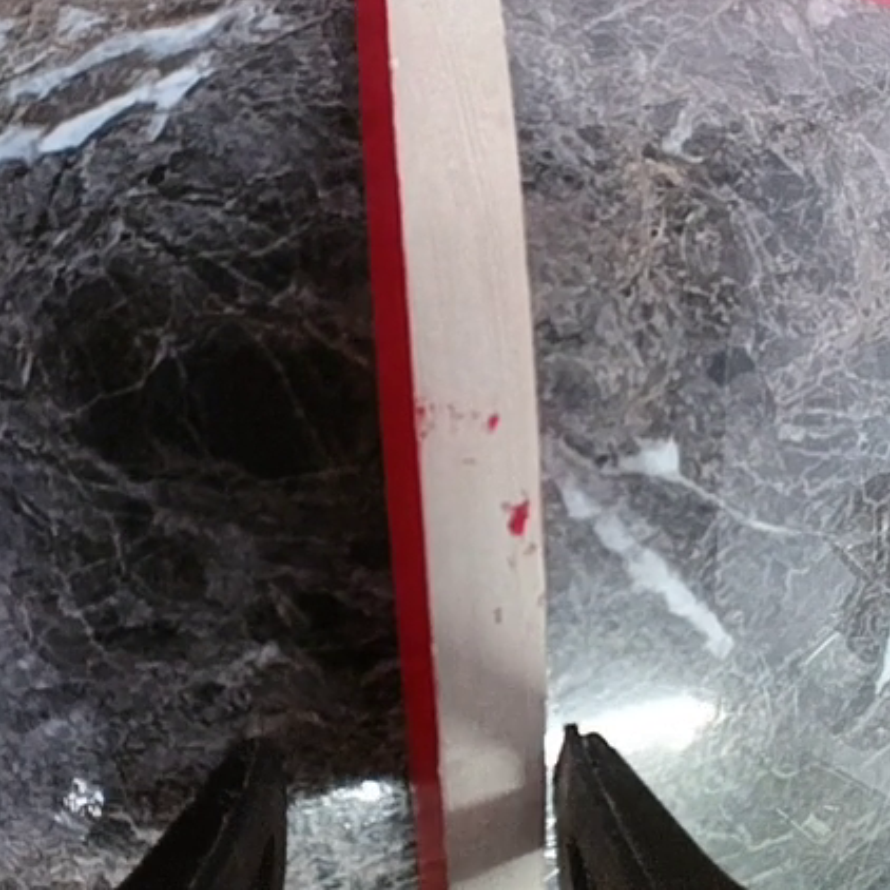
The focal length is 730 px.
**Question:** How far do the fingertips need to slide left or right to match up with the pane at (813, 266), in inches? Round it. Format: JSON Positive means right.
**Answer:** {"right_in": 3}

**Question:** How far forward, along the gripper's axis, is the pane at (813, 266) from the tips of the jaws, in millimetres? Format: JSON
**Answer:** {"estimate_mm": 57}

